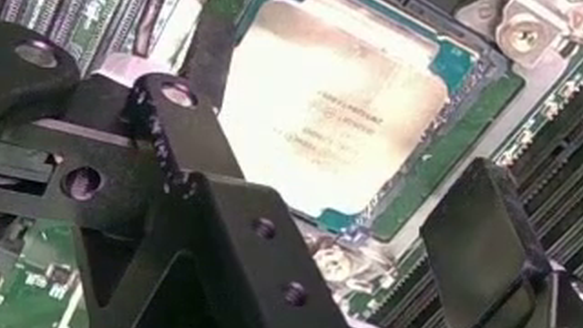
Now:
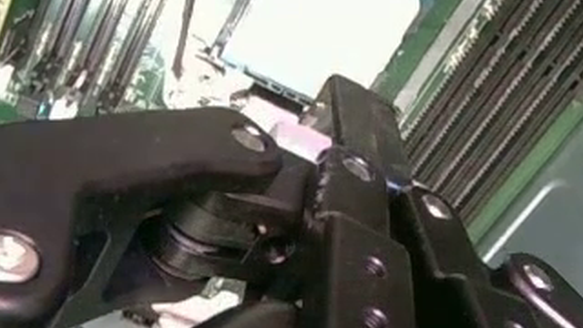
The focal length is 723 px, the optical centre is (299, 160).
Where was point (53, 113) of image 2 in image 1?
out of view
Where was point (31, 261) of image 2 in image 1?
on the gripper
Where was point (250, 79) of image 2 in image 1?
hidden
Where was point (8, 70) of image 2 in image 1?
out of view
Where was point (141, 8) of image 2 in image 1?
hidden
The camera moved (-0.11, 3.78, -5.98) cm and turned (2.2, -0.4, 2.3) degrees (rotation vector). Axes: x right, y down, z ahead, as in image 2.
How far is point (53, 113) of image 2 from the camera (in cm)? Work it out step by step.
In image 1: out of view, so can't triangulate
Estimated depth: about 21.6 cm
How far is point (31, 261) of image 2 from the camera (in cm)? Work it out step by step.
In image 1: it moves with the camera, so can't triangulate
Estimated depth: about 6.9 cm
